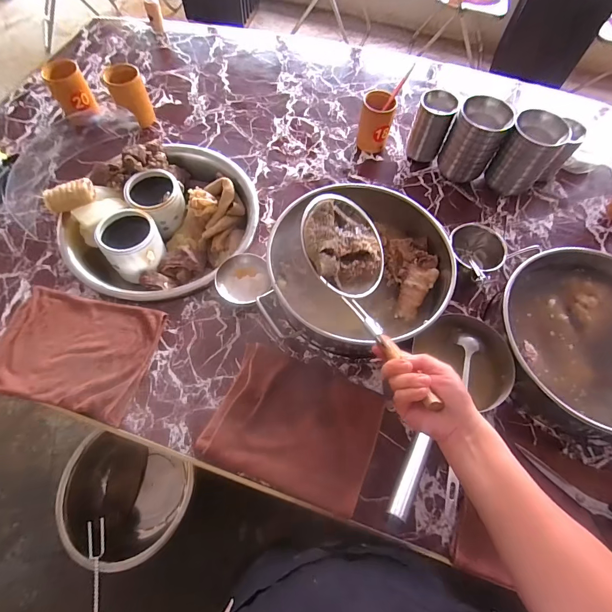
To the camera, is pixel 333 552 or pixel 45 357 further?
pixel 45 357

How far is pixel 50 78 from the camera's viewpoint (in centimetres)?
87.5

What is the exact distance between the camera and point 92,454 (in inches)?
42.65

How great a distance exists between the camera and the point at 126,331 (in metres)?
0.71

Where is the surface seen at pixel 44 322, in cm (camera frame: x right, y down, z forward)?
(-52.3, 3.3, 71.4)

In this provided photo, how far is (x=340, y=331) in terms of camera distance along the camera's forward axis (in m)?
0.76

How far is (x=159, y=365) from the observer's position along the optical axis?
0.69m

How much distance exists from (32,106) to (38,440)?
1161mm

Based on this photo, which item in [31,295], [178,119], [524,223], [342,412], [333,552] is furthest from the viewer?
[178,119]

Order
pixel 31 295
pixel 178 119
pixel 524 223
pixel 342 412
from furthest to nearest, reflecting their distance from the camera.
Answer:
pixel 178 119 → pixel 524 223 → pixel 31 295 → pixel 342 412

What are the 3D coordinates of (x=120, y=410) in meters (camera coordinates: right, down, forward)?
(-0.337, 0.190, 0.649)

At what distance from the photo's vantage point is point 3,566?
1209 millimetres

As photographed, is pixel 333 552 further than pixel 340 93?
No

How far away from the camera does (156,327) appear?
711mm

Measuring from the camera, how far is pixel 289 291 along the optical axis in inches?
29.99

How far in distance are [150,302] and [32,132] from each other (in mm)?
651

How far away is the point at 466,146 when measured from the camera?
0.84 meters

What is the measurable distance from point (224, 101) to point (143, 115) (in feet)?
0.76

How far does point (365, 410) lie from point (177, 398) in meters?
0.35

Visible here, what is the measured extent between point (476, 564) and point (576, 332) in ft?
1.50

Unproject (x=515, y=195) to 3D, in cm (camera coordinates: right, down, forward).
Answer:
(53.2, -28.0, 90.8)

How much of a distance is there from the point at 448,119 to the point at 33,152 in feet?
3.42

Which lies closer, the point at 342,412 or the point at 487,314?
the point at 342,412
